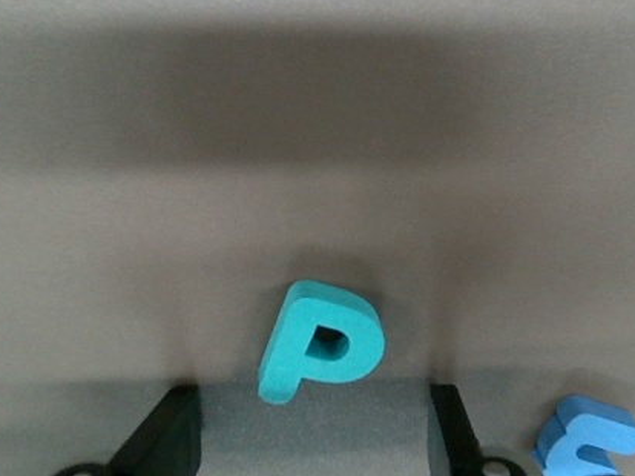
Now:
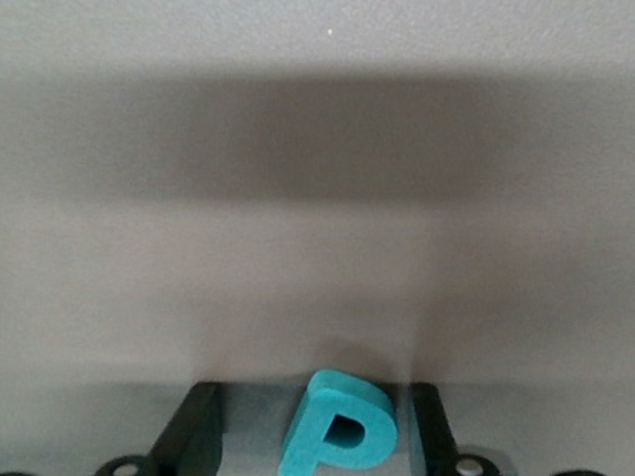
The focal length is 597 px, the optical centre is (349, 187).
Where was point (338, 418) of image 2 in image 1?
[319, 329]
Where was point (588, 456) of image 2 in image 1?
[577, 353]
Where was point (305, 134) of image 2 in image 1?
[267, 15]
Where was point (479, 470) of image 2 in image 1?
on the gripper
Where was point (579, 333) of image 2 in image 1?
[566, 225]
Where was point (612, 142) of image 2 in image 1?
[599, 12]
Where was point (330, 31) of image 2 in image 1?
out of view
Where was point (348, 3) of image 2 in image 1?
out of view
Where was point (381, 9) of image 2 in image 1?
out of view
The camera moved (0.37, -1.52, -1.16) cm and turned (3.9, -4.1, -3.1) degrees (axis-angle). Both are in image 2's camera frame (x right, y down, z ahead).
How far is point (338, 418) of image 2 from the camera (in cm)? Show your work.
Same point in image 1: (319, 329)
Lens distortion: small
With the camera's turn undone = (319, 329) rotated by (-3.9, 4.1, 3.1) degrees = (353, 372)
Parallax in y = 372 - 418 = -46 px
Pixels from centre = 372 - 187 = 185 px
Depth = (focal length × move down - pixels from centre × move ahead) / parallax = (597 × (-1.52) - 185 × (-1.16)) / (-46) = (-907.44 - (-214.6)) / (-46) = -692.84 / (-46) = 15.1 cm
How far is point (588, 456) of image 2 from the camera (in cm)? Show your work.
Same point in image 1: (577, 353)
Lens distortion: small
With the camera's turn undone = (577, 353) rotated by (-3.9, 4.1, 3.1) degrees = (622, 418)
Parallax in y = 418 - 456 = -38 px
Pixels from centre = 418 - 187 = 231 px
Depth = (focal length × move down - pixels from centre × move ahead) / parallax = (597 × (-1.52) - 231 × (-1.16)) / (-38) = (-907.44 - (-267.96)) / (-38) = -639.48 / (-38) = 16.8 cm
